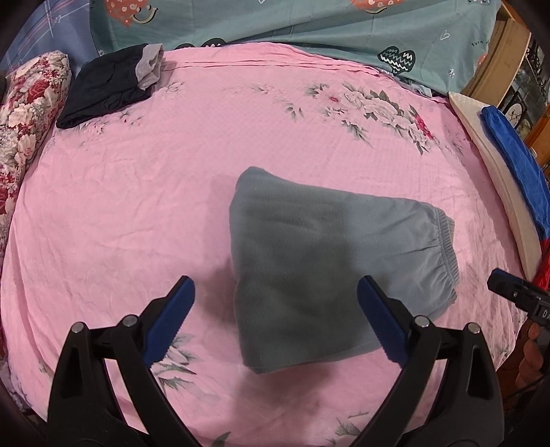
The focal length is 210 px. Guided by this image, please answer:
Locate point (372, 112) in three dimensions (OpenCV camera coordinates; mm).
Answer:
(196, -215, 353)

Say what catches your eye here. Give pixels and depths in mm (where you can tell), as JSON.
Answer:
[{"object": "blue cloth", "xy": [513, 161]}, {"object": "pink floral bedsheet", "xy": [136, 206], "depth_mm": 212}, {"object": "floral pillow", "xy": [23, 113]}, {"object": "teal patterned sheet", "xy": [309, 37]}, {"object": "grey pants", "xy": [319, 254], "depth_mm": 180}, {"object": "folded dark garment", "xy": [109, 83]}]

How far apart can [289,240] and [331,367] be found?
4.99 inches

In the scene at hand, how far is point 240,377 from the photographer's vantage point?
14.5cm

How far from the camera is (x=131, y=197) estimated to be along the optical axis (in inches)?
8.49

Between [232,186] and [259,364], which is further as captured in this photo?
[232,186]

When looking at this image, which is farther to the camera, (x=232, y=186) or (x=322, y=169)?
(x=322, y=169)

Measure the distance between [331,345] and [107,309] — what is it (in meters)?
0.220

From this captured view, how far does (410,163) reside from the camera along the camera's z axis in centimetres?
30.2

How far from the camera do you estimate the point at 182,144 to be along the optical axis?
0.258 metres

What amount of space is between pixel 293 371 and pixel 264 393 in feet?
0.111

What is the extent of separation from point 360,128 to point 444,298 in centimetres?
29.0

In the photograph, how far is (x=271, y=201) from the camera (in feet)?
0.642

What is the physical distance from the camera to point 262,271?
0.167 metres

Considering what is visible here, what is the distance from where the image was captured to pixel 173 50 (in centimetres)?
35.6

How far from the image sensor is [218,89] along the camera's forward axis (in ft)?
1.052

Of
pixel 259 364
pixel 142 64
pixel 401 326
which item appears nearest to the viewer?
pixel 401 326

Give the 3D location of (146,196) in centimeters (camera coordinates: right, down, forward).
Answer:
(-15.2, -2.7, 21.9)
